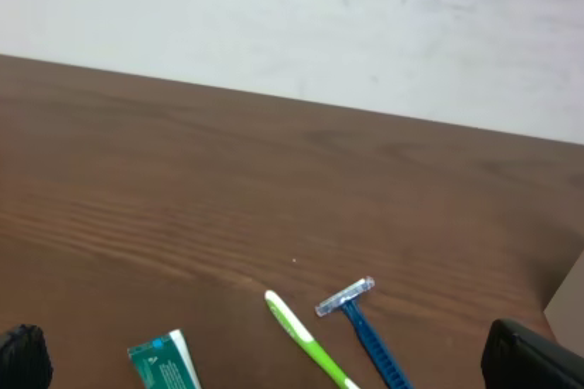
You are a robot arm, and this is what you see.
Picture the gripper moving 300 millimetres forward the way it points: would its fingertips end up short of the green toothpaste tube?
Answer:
No.
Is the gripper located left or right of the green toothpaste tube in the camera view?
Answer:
Right.
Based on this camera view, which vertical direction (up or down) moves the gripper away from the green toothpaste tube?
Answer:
Up.
